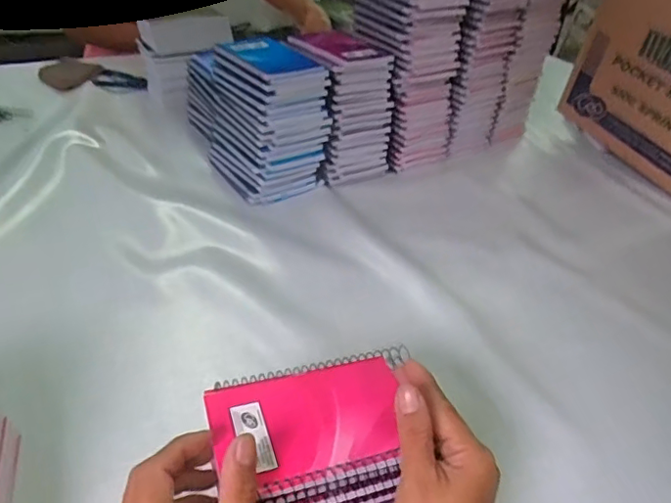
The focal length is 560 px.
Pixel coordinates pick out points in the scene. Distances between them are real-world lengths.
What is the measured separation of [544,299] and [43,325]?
0.504 metres

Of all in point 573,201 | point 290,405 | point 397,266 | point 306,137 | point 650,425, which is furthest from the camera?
point 573,201

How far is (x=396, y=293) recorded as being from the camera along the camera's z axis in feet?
1.948

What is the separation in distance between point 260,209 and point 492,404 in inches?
15.03

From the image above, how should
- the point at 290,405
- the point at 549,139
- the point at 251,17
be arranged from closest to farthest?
the point at 290,405 < the point at 549,139 < the point at 251,17

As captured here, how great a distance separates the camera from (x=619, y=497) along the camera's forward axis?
0.413 metres

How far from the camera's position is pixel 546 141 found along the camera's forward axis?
95.1 centimetres

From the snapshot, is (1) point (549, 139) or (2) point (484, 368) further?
(1) point (549, 139)

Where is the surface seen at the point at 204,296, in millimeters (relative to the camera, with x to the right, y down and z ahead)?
(-140, 48, 599)

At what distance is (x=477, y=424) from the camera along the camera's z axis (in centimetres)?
46.2

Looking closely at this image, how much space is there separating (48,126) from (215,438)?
68.3cm

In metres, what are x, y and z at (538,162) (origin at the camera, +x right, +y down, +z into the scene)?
(0.325, -0.142, 0.897)

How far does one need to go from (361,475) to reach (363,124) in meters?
0.513

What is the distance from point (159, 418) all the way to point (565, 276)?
0.446 m

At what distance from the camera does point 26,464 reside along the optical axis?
1.333 feet

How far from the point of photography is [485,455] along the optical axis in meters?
0.331

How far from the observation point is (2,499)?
1.236 ft

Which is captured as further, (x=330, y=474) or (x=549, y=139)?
(x=549, y=139)

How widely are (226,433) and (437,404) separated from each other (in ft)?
0.437

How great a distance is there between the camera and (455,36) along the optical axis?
74.4 centimetres

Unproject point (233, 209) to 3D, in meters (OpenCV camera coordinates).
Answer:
(-0.131, -0.053, 0.718)

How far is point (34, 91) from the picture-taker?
3.128 ft

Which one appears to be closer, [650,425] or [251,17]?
[650,425]
